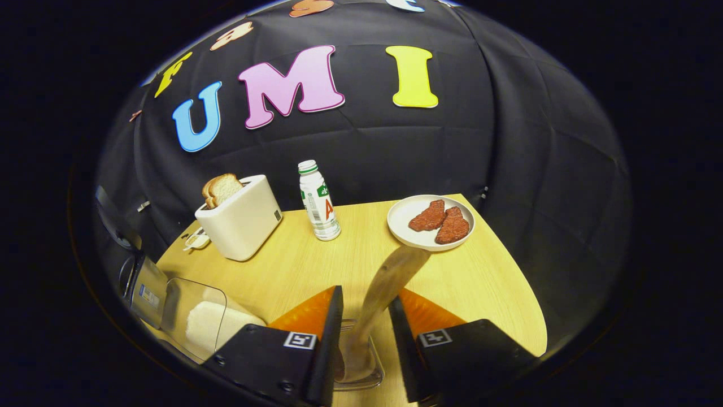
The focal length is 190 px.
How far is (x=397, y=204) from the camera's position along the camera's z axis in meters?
0.459

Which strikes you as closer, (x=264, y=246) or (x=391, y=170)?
(x=264, y=246)

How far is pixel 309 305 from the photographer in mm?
104

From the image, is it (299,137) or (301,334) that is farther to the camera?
(299,137)

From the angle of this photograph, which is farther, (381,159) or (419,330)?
(381,159)

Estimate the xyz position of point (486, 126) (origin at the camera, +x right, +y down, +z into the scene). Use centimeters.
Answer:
(49.5, -37.0, 52.2)

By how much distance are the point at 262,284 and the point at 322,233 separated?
7.53 inches

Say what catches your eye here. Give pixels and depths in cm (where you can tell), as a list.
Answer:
- white toaster (240, 217): 35.3 cm
- white plate (404, 223): 42.2 cm
- rice cooker (144, 289)
- clear chopstick holder (375, 376)
- bench (497, 294): 20.2 cm
- small bottle (318, 200): 36.3 cm

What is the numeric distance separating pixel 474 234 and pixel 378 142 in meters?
0.429

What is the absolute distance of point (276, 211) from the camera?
50.0cm

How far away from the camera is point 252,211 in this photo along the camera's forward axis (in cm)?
39.7

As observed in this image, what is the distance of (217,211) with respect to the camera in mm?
293

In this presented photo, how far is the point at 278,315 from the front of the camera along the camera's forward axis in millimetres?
237

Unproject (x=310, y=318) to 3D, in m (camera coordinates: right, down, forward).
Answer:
(-0.032, 0.076, 0.088)

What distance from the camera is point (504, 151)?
520 millimetres

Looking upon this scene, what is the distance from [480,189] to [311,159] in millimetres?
712

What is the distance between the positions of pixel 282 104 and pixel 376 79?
0.327 m

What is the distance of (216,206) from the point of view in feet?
1.037
